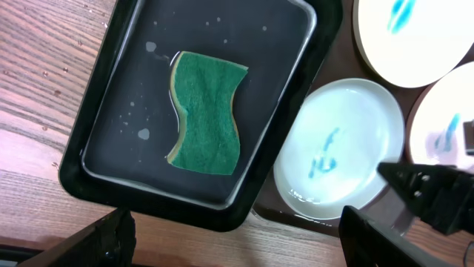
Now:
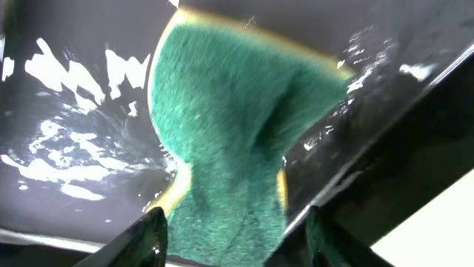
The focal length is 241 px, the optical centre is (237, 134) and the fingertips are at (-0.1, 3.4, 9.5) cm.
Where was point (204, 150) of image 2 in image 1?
[195, 99]
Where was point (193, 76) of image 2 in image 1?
[190, 69]
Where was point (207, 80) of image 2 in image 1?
[195, 70]
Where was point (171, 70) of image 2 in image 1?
[182, 67]
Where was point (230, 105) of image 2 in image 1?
[203, 81]
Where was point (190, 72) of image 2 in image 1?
[189, 68]
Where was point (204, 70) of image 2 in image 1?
[193, 67]
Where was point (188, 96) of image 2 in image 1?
[188, 76]
